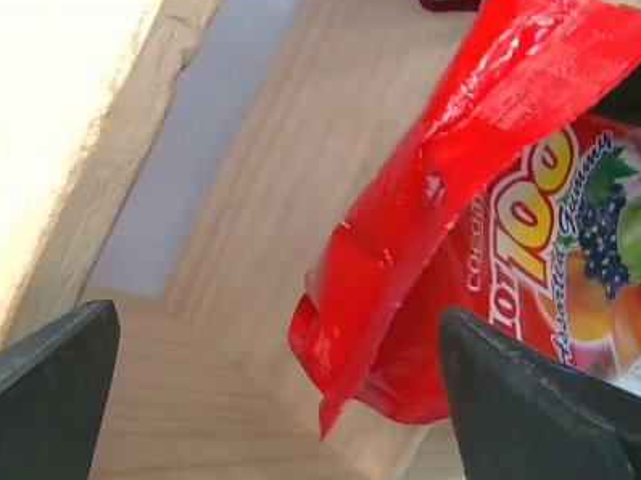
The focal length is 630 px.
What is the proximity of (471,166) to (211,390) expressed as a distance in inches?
8.16

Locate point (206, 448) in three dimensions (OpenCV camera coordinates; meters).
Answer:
(-0.045, 0.083, 0.249)

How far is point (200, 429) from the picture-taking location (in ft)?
0.860

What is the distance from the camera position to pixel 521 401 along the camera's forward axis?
100mm

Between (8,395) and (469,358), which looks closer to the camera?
(8,395)

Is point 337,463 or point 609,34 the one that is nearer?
point 609,34

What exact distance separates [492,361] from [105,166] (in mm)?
84

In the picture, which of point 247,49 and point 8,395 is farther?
point 247,49

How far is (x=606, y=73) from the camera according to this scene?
0.138 metres

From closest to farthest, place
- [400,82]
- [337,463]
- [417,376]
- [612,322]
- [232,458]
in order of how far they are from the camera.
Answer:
[417,376]
[612,322]
[232,458]
[337,463]
[400,82]

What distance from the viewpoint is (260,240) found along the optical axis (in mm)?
376

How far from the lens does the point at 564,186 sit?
19.0 cm

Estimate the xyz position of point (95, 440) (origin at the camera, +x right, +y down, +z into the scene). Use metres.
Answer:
(-0.048, 0.043, 0.132)

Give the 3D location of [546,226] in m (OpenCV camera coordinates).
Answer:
(0.066, -0.004, 0.189)

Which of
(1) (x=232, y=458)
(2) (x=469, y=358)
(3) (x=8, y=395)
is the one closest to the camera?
(3) (x=8, y=395)

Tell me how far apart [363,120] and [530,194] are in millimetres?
182

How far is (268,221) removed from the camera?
1.234 feet

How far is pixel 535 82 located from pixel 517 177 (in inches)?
1.51

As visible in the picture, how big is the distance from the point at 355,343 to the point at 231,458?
112 mm

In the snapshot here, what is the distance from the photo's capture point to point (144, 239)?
1.452 feet

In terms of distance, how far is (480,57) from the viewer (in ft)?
0.513

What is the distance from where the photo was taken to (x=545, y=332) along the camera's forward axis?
186 mm

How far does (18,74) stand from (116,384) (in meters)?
0.153
